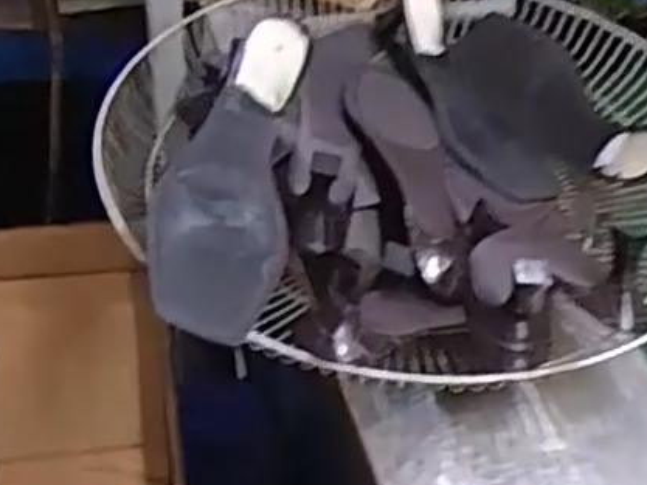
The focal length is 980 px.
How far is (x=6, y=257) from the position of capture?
942mm

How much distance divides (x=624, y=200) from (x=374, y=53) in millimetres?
248

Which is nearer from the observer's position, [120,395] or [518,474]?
[518,474]

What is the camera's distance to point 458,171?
0.700m

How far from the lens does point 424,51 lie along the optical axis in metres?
0.811

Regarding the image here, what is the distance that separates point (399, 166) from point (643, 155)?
0.553ft

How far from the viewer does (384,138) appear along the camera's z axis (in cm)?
68.6

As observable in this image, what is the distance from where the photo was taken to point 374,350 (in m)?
0.537

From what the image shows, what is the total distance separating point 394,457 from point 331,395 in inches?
22.65

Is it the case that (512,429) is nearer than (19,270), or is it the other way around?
(512,429)

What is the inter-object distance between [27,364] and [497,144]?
0.501 metres

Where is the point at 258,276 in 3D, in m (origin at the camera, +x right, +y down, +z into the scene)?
(-0.038, 0.020, 0.570)

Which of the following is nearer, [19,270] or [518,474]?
[518,474]

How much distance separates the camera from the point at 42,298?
94.7cm

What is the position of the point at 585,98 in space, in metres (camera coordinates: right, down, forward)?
(0.209, -0.116, 0.786)

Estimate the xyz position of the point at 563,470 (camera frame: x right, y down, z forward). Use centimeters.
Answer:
(13.9, 13.2, 58.0)

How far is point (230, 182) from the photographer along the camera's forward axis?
0.607m

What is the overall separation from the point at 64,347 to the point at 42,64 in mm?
316

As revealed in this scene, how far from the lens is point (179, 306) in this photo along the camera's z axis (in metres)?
0.540

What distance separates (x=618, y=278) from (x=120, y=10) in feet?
1.814

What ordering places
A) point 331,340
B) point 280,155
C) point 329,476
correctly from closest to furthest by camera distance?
point 331,340 → point 280,155 → point 329,476

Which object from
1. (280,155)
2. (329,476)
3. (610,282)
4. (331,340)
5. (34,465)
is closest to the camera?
(331,340)

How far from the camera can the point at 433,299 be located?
23.46 inches
